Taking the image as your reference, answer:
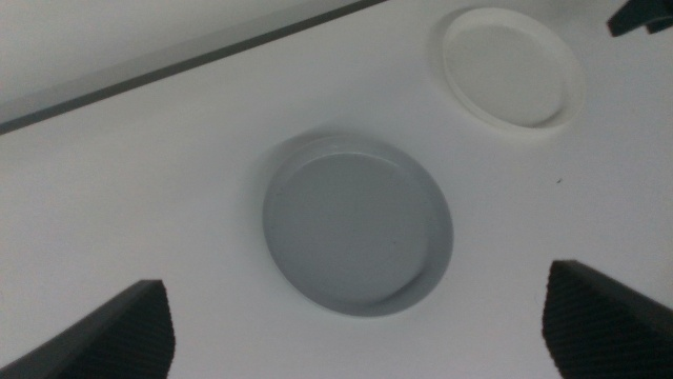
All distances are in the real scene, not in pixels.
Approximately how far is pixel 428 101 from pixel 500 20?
17.7 centimetres

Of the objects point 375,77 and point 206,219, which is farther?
point 375,77

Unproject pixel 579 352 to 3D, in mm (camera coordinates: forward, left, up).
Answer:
(103, -52, -35)

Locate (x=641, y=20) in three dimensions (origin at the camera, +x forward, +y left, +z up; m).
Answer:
(0.504, -0.318, 0.181)

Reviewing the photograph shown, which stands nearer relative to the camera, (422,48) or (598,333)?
(598,333)

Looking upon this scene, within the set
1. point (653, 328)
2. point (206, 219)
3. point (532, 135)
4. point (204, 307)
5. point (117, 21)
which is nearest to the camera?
point (653, 328)

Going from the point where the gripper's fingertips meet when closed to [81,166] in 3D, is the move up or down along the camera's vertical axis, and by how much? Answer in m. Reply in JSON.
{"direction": "up", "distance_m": 0.051}

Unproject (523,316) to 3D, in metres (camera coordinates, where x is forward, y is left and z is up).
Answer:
(0.459, -0.174, -0.120)

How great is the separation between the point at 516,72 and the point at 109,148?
48.1 centimetres

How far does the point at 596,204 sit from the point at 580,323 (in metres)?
0.495

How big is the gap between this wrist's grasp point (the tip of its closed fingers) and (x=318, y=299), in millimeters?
307

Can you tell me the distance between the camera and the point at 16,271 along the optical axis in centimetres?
38.7

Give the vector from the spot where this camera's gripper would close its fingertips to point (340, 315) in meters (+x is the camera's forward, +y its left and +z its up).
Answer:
(0.303, 0.005, -0.081)

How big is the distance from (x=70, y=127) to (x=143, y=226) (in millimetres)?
124

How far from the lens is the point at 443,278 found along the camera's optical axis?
1.510 ft

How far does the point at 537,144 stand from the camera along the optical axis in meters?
0.559

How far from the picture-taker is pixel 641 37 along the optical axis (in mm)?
682

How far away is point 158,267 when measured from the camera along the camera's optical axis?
1.346 ft

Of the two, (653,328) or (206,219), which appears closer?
(653,328)

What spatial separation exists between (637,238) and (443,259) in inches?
9.46

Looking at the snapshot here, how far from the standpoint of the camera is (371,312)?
1.386 feet

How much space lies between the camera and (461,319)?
17.52 inches

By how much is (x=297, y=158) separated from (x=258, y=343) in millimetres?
182

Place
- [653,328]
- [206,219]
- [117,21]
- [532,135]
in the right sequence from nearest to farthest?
[653,328]
[206,219]
[117,21]
[532,135]

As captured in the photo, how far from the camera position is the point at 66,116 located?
0.456 metres

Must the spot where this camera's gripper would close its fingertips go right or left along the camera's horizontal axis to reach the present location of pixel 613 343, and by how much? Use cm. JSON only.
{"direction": "right", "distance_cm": 4.8}

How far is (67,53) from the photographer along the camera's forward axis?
1.560 ft
